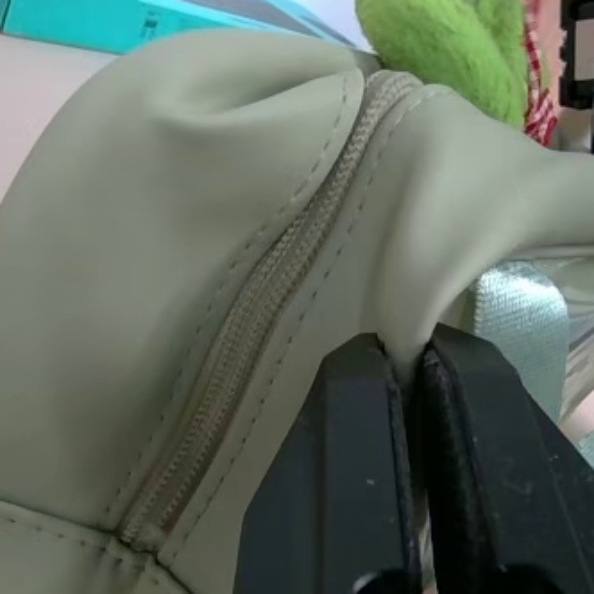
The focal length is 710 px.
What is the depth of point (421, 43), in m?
0.134
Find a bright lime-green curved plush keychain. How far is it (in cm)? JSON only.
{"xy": [439, 15], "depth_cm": 13.3}
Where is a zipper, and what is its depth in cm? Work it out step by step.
Location: (285, 265)
Opposite edges: (132, 544), (393, 74)
Apparent span = √((393 - 132)² + (544 - 74)²) = 538 px
Actual span ≈ 9.0 cm
Distance = focal length · actual span / apparent span = 710 · 9.0 / 538 = 11.9 cm
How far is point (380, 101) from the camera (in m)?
0.111
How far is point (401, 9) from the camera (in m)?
0.134
